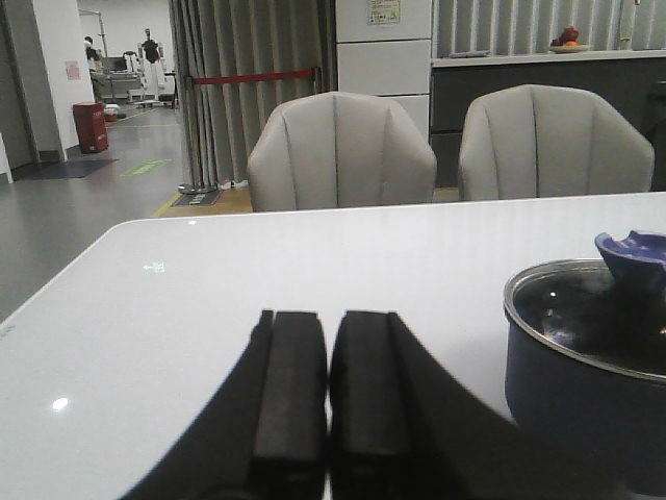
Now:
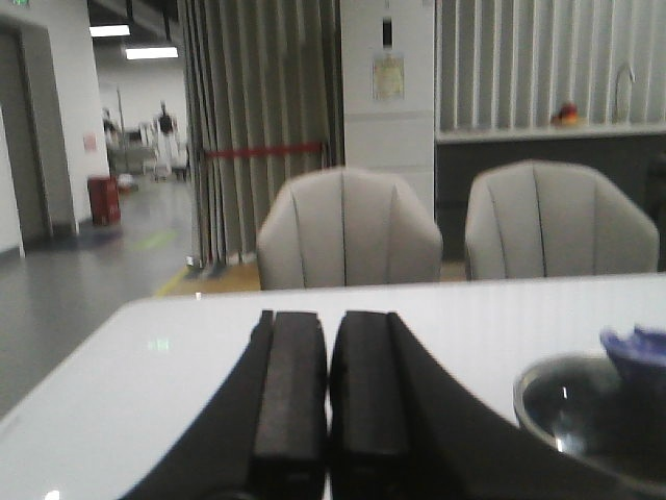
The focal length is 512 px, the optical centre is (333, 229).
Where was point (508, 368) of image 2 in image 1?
[498, 280]
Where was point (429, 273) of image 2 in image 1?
[422, 196]
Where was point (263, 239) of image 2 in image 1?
[255, 162]
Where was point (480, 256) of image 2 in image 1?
[474, 178]
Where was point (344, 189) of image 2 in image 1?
[337, 112]
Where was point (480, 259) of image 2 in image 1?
[473, 181]
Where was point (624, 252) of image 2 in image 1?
[619, 174]
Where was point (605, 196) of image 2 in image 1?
[603, 117]
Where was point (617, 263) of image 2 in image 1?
[611, 185]
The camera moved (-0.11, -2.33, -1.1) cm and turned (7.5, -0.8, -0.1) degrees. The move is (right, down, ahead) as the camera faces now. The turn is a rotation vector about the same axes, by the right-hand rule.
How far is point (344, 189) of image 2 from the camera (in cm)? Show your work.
Match in image 1: (337, 112)
Lens distortion: small
Corrected for the turn = (337, 112) rotated by (-7.5, 0.8, 0.1) degrees = (344, 181)
Disparity in y = 181 - 189 = -8 px, too small to triangulate
Depth ≈ 137.5 cm
